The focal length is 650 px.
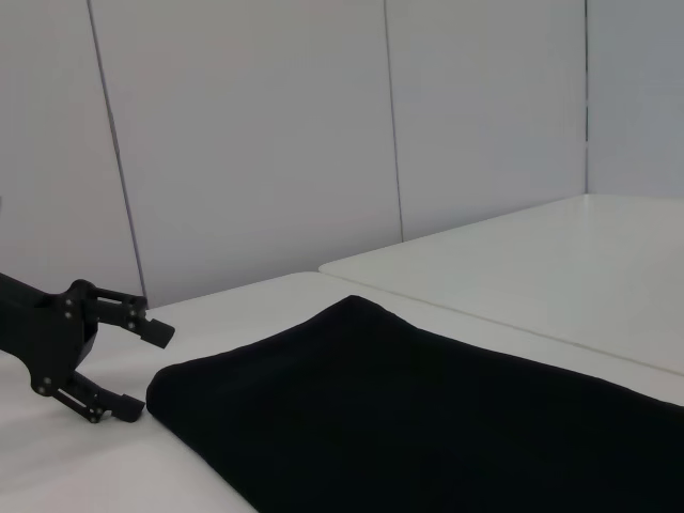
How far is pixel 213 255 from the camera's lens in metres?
0.847

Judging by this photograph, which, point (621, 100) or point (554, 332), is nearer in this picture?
point (554, 332)

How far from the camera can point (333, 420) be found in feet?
1.418

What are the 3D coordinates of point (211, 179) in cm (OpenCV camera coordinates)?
(-17.6, -10.1, 82.8)

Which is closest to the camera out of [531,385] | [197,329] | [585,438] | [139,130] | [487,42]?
[585,438]

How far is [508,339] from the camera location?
0.550 meters

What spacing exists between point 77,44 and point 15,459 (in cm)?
47.8

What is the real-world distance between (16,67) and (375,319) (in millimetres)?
471

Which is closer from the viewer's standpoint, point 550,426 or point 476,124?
point 550,426

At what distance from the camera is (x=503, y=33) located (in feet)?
3.339

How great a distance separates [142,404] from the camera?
0.477 m

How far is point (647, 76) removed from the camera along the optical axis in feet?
3.333

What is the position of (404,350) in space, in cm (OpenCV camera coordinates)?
(4.7, 7.7, 54.0)

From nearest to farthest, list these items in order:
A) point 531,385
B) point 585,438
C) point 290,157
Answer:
point 585,438 → point 531,385 → point 290,157

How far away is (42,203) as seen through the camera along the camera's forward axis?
28.78 inches

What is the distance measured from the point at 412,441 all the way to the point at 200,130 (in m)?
0.542

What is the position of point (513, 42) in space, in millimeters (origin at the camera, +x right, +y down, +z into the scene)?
(260, -341, 1029)

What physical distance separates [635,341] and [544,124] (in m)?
0.648

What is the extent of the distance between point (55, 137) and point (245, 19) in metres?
0.272

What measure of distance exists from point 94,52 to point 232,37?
0.547 ft

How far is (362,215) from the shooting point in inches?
37.96

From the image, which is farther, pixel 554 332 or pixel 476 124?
pixel 476 124

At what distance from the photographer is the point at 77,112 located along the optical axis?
2.411ft
